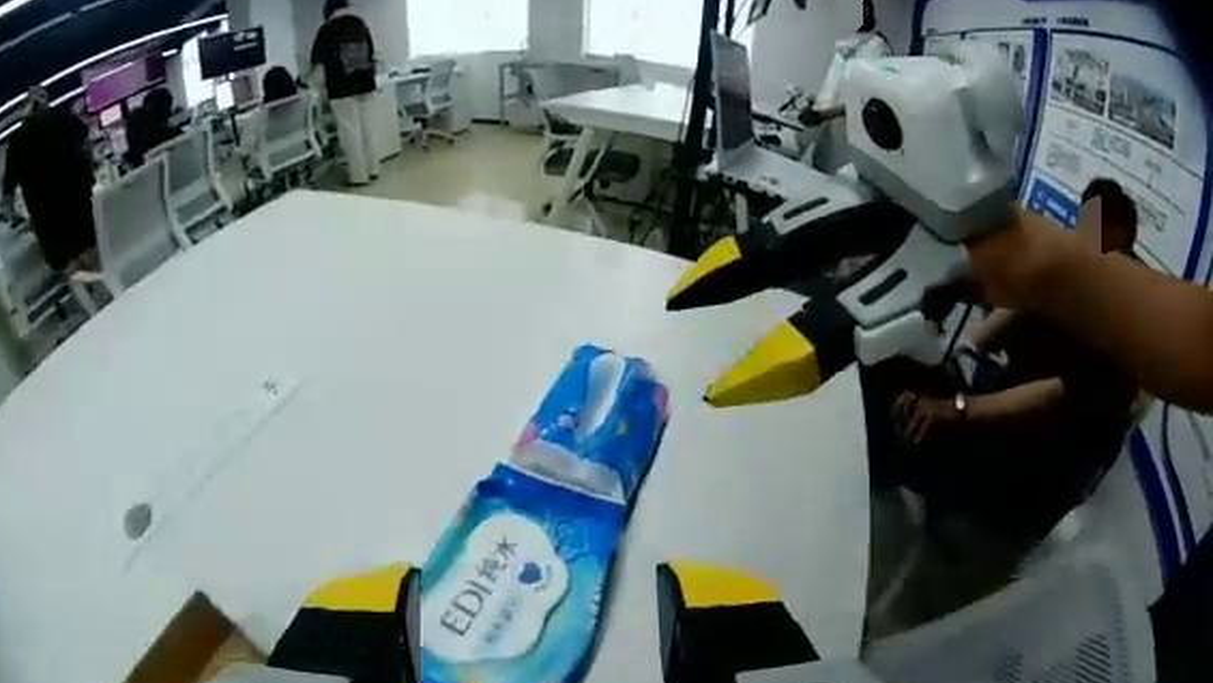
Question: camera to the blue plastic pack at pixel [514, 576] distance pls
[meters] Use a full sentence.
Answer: Along the camera's viewing axis, the blue plastic pack at pixel [514, 576] is 0.259 m out.

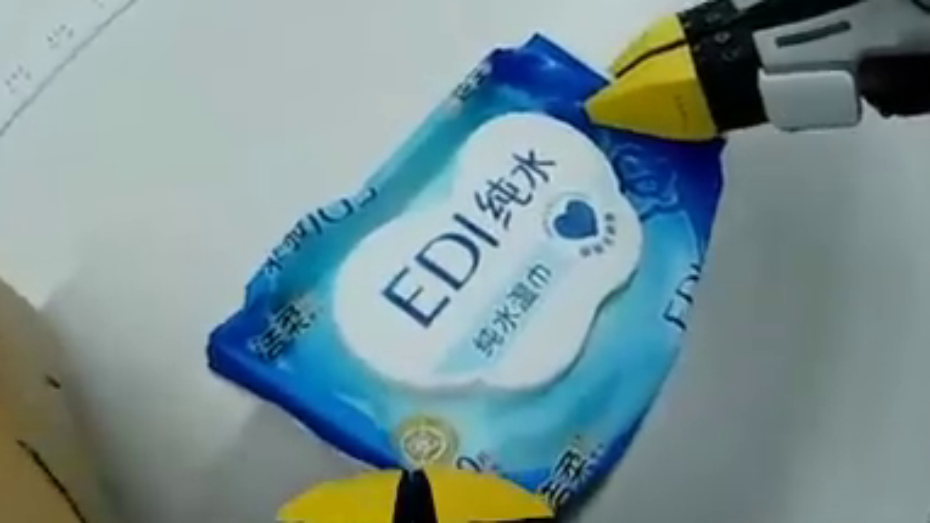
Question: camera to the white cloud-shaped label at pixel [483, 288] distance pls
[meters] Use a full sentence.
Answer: Along the camera's viewing axis, the white cloud-shaped label at pixel [483, 288] is 0.153 m out.

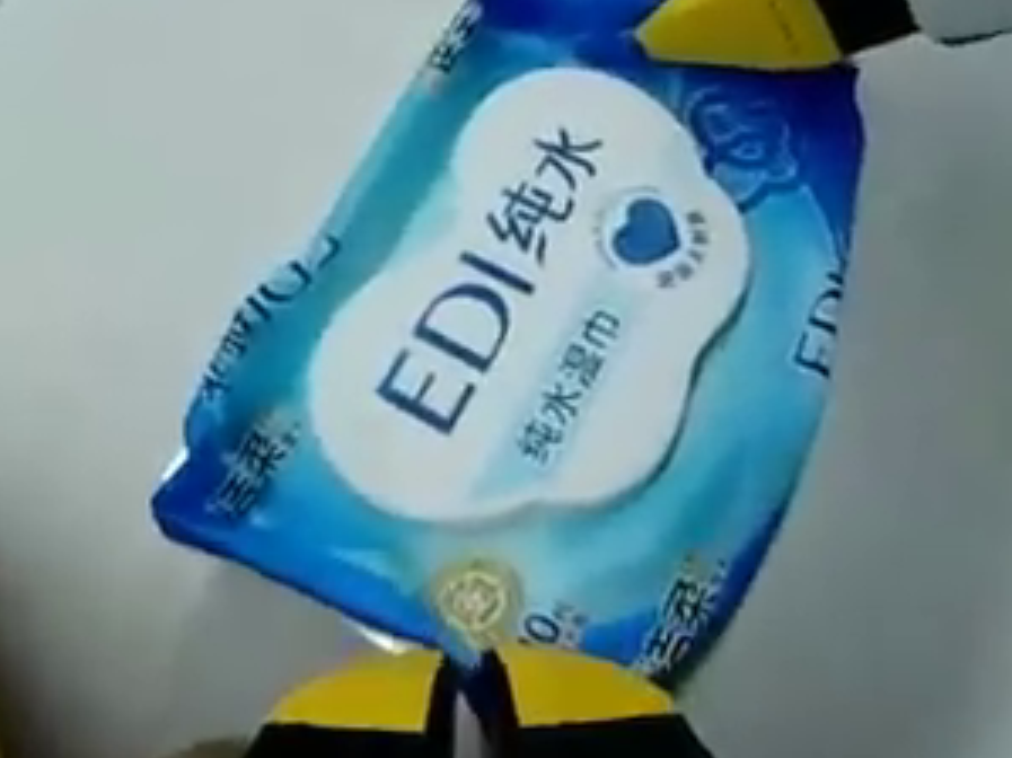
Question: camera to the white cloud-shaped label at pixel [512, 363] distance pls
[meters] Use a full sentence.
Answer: Along the camera's viewing axis, the white cloud-shaped label at pixel [512, 363] is 0.140 m out.

